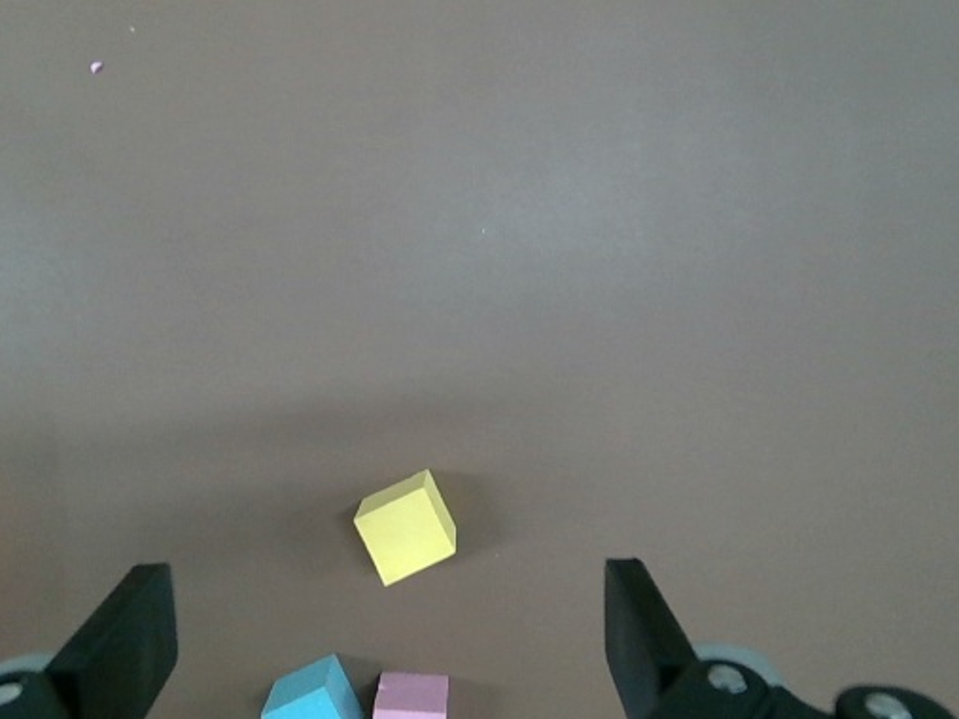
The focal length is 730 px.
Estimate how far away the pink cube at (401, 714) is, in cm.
59.4
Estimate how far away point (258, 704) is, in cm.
64.9
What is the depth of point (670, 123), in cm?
62.2
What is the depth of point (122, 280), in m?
0.644
